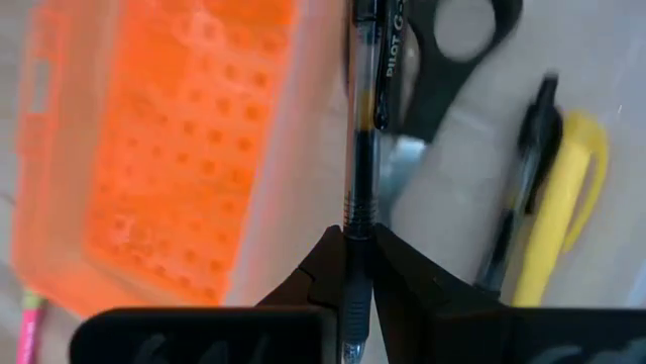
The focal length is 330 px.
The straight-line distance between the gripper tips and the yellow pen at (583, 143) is 0.095 meters.
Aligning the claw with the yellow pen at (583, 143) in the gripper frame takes 0.087 meters right and 0.027 meters up.
